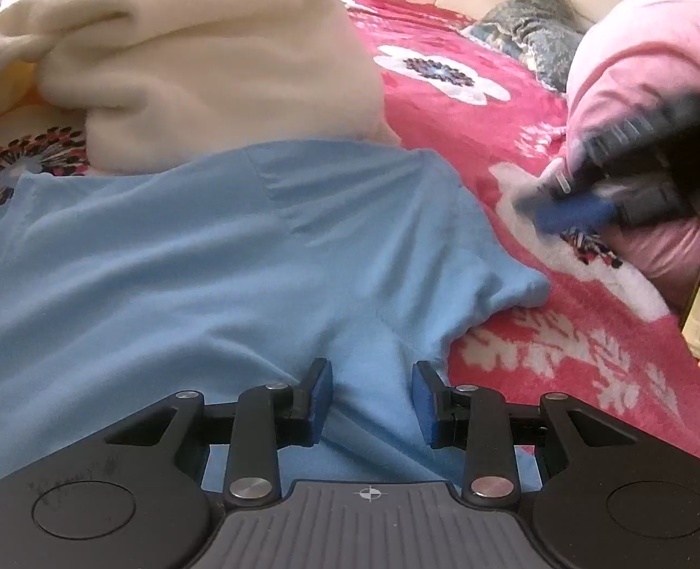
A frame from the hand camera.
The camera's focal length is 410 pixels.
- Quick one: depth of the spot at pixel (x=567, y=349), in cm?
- 21.9 cm
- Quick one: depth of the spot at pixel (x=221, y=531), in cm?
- 5.1 cm
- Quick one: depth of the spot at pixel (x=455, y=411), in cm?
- 9.8 cm
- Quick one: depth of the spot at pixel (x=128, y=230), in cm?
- 18.9 cm
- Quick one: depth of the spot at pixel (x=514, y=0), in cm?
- 88.9 cm
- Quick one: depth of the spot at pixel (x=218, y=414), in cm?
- 9.2 cm
